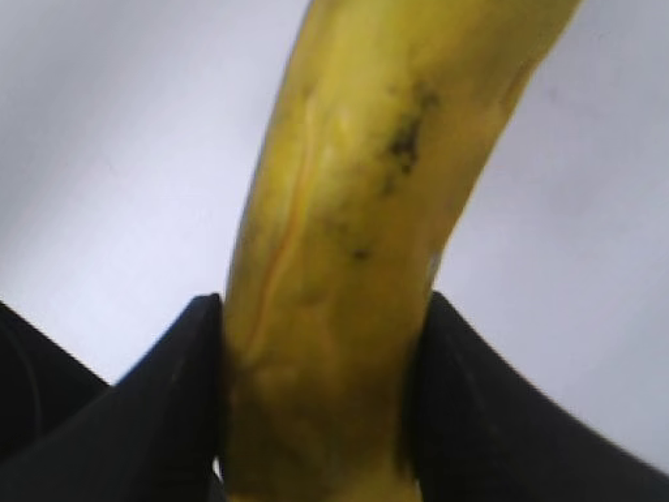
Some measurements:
### Estimate the camera's range to the spot at (451, 403). I need it in inches. Use a full sentence.
As far as I can tell, the spot at (451, 403) is 3.6 inches from the camera.

### Need depth of the spot at (244, 114) from the camera. I need it in inches. Use a full sentence.
The depth at the spot at (244, 114) is 11.6 inches.

### what depth is the banana at (384, 176) at
I need it in inches. Use a full sentence.
The distance between the camera and the banana at (384, 176) comes out to 3.3 inches.

### Say whether the spot at (253, 266) sits closer to the lens than the spot at (111, 487) does. Reply YES or NO.
NO

### What depth does the camera see the spot at (118, 81) at in inches? Use a full sentence.
The distance between the lens and the spot at (118, 81) is 11.4 inches.

### Compute the norm of the vector from the spot at (406, 352) to the spot at (111, 487). I need it in inches. Use a full sentence.
The spot at (406, 352) and the spot at (111, 487) are 1.9 inches apart.

### Depth to the spot at (121, 331), please. I need it in inches. Use a full sentence.
As far as I can tell, the spot at (121, 331) is 12.6 inches from the camera.

### Q: distance between the banana at (384, 176) and the spot at (244, 114) in inches? Use a full sentence.
The real-world distance between the banana at (384, 176) and the spot at (244, 114) is approximately 8.8 inches.

